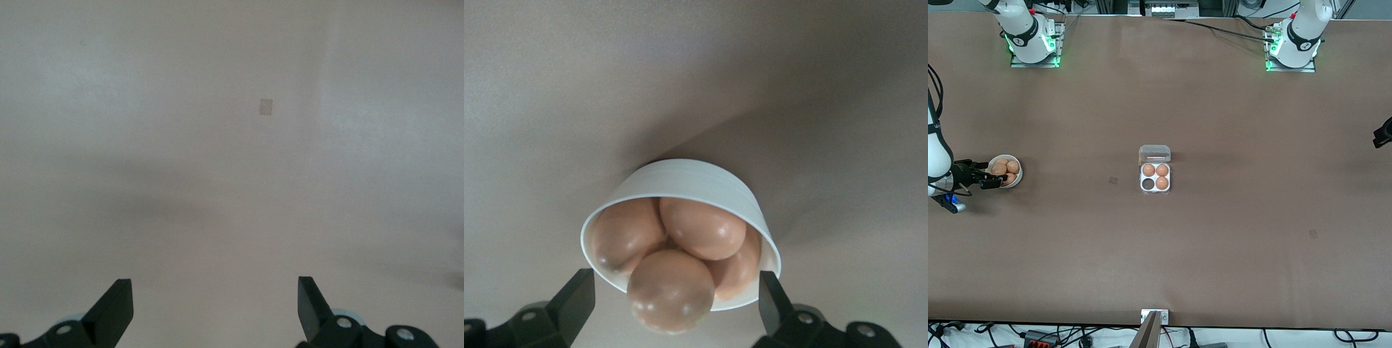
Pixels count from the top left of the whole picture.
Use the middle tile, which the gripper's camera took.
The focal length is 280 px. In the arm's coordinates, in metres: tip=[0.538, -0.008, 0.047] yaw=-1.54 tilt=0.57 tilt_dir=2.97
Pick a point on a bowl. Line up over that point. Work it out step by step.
Bowl: pixel (690, 179)
Where the gripper would land: (679, 277)
Gap right in the picture ≈ 0.005 m
Gap up in the picture ≈ 0.058 m
Picture right, in the arm's axes = (cos(yaw), sin(yaw)) = (cos(-1.54), sin(-1.54)) = (0.031, -1.000)
Picture up, in the arm's axes = (-sin(yaw), cos(yaw)) = (1.000, 0.031)
Move = gap right · picture right + gap up · picture up = 0.005 · (0.031, -1.000) + 0.058 · (1.000, 0.031) = (0.058, -0.003) m
Goal = tip + move = (0.538, -0.008) + (0.058, -0.003) = (0.596, -0.011) m
Length of the move = √(0.058² + (-0.003)²) = 0.058 m
Lined up already (within 0.02 m)? 0.058 ≥ 0.02, so no
